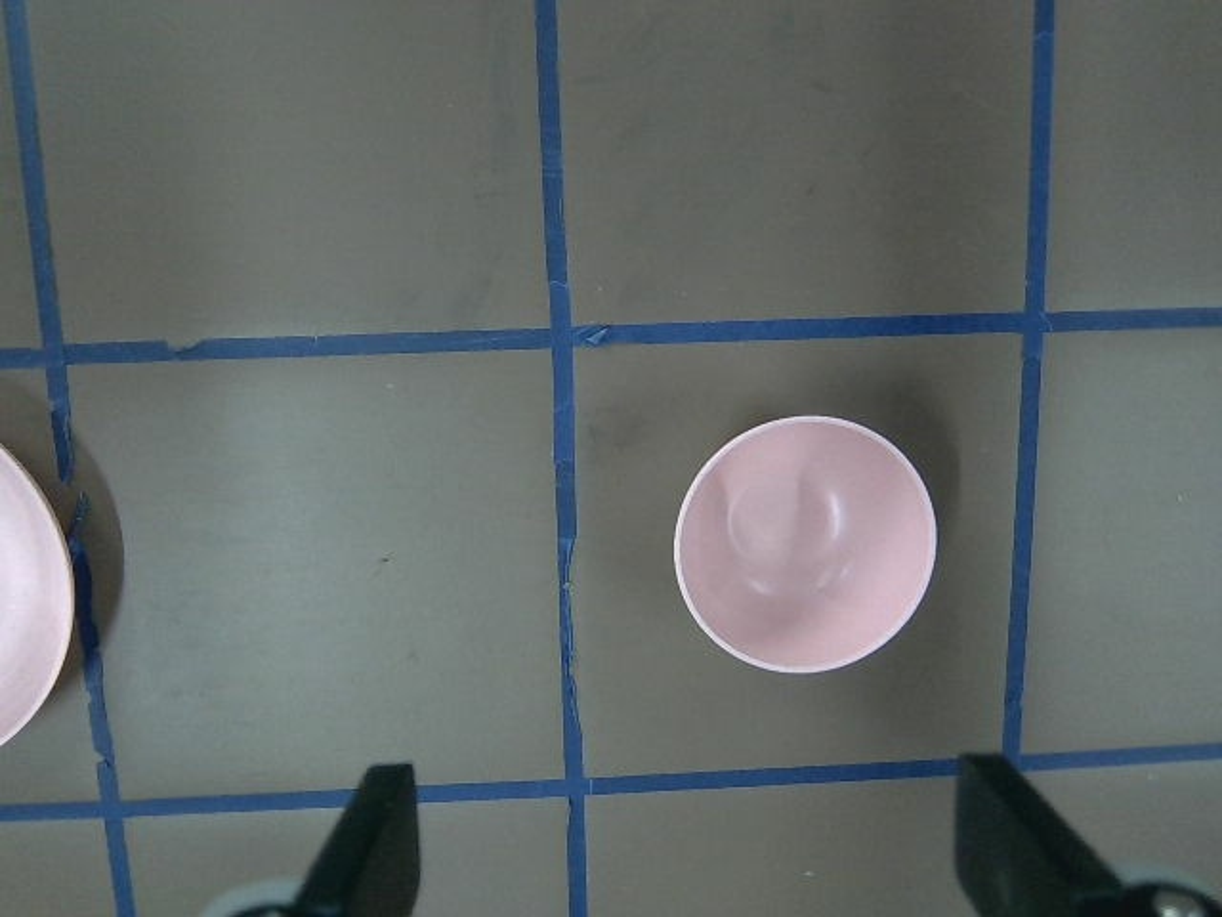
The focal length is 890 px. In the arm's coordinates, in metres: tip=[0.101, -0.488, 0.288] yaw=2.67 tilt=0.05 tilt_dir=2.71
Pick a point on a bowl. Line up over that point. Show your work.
Bowl: at (808, 526)
Spot straight below the gripper: (615, 517)
Gap right in the picture ≈ 0.098 m
Gap up in the picture ≈ -0.006 m
Picture right, in the arm's axes = (cos(yaw), sin(yaw)) = (cos(2.67), sin(2.67)) = (-0.891, 0.454)
Picture up, in the arm's axes = (-sin(yaw), cos(yaw)) = (-0.454, -0.891)
Move = gap right × picture right + gap up × picture up = 0.098 × (-0.891, 0.454) + (-0.006) × (-0.454, -0.891) = (-0.085, 0.050) m
New position = tip + move = (0.101, -0.488) + (-0.085, 0.050) = (0.016, -0.438) m
Distance to move = √((-0.085)² + 0.050²) = 0.099 m
Lined up to begin with (within 0.02 m)? 0.099 ≥ 0.02, so no
